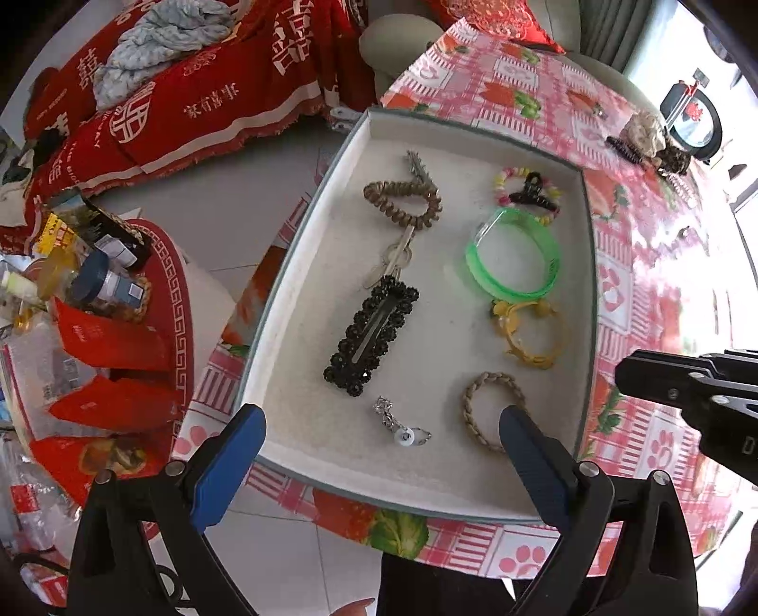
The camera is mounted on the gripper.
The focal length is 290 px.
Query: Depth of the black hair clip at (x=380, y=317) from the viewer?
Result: Depth: 0.187 m.
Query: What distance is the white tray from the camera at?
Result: Roughly 0.177 m.
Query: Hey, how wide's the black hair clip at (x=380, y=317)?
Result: Probably around 0.026 m.
